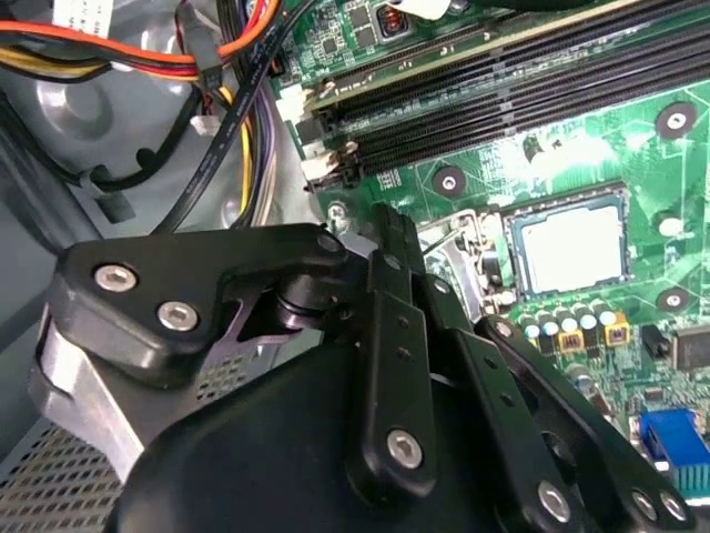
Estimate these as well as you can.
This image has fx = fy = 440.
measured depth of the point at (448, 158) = 15.9 cm
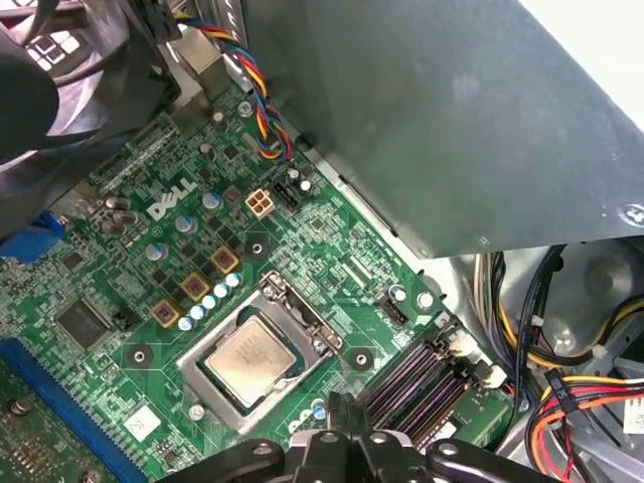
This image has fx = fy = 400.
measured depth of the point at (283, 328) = 19.2 cm
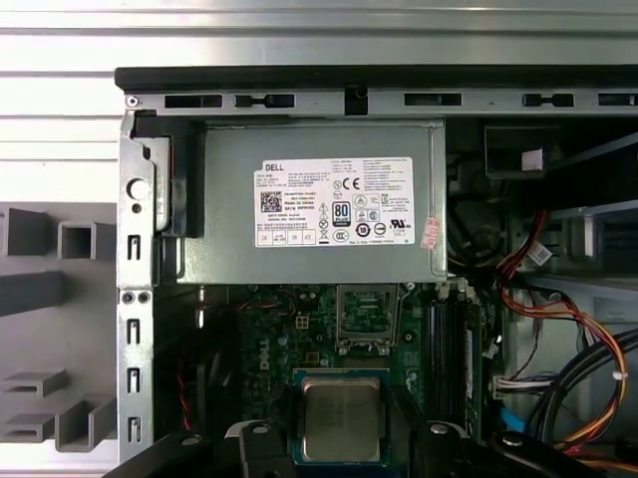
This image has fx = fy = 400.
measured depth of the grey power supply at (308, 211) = 19.2 cm
